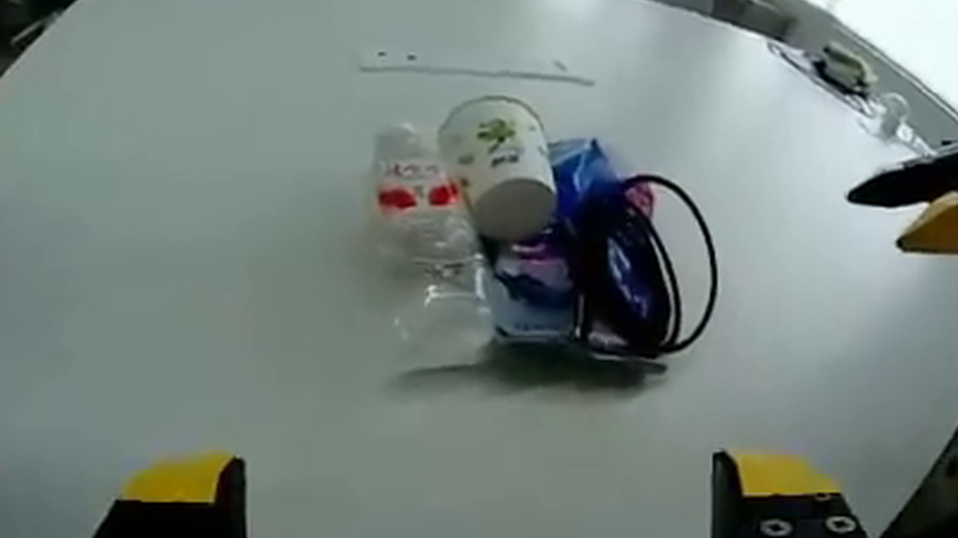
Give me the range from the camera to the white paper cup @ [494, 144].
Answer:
It's about 29.8 centimeters away.
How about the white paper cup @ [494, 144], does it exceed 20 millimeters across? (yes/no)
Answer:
yes
